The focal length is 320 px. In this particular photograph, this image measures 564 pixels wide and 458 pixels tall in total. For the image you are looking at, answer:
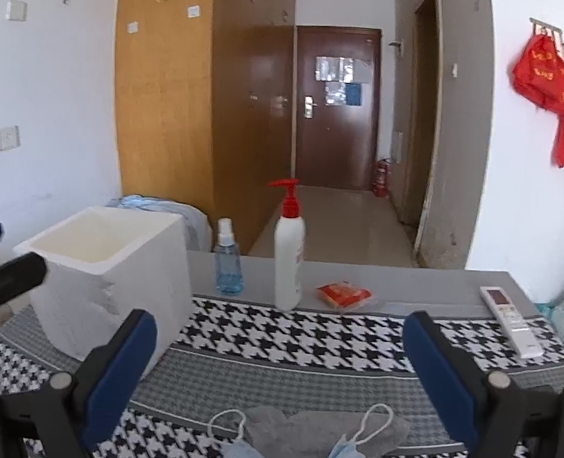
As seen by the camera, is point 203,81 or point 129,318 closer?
point 129,318

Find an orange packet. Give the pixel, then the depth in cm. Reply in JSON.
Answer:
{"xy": [342, 293], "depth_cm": 48.4}

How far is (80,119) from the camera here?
122.2 centimetres

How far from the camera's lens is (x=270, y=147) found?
2.62 meters

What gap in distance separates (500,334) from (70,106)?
5.454 ft

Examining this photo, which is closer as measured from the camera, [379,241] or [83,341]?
[83,341]

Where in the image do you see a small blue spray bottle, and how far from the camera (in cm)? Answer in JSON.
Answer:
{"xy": [228, 257], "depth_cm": 49.7}

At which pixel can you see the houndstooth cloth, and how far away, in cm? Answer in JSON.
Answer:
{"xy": [304, 338], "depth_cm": 42.0}

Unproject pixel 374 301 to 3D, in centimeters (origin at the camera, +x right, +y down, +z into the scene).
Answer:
(15.1, 11.9, 49.7)

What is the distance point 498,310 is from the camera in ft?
1.38

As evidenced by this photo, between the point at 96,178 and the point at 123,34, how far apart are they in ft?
2.55

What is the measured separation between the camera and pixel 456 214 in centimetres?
149.0

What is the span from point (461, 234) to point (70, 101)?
1.97m

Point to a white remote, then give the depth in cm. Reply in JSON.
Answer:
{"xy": [510, 320], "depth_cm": 39.1}

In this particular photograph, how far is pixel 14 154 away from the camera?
0.88 m

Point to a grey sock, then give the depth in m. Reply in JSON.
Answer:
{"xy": [320, 434], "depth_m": 0.269}

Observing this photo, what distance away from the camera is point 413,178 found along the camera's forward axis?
263.7cm

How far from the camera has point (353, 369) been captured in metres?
0.36

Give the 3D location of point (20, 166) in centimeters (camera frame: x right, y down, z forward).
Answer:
(-102.6, -23.9, 92.1)

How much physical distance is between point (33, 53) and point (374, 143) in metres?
3.52

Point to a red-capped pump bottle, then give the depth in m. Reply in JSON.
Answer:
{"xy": [289, 254], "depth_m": 0.442}

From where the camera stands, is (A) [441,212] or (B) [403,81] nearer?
(A) [441,212]

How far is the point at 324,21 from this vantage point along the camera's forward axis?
125.54 inches
